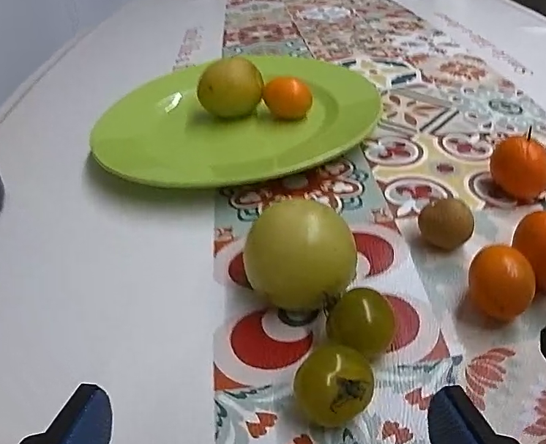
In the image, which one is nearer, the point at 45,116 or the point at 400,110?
the point at 400,110

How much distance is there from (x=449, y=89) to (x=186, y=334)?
0.326m

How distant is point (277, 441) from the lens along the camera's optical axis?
5.94 inches

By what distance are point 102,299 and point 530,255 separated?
0.209 m

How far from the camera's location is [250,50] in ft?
1.663

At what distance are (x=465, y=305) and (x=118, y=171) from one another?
0.212 m

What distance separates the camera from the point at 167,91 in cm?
38.4

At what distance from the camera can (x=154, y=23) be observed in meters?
0.716

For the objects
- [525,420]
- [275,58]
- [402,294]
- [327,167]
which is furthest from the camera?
[275,58]

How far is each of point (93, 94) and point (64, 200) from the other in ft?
0.699

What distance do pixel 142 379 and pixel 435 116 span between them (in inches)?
11.32

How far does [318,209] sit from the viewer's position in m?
0.190

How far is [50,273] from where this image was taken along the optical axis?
0.235 m

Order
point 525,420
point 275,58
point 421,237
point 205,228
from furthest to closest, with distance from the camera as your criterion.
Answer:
point 275,58 → point 205,228 → point 421,237 → point 525,420

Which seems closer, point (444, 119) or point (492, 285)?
point (492, 285)

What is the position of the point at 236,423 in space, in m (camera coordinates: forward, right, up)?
(0.158, -0.014, -0.076)

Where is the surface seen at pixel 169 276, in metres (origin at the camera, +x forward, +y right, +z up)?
(0.224, -0.053, -0.027)

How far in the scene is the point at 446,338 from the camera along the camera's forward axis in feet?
0.587

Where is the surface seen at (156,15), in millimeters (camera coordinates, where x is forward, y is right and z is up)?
(766, -214, 391)

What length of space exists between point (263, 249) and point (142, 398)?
3.12 inches

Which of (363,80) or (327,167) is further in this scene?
(363,80)

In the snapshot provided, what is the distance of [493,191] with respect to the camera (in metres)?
0.257

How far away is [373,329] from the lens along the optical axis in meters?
0.164
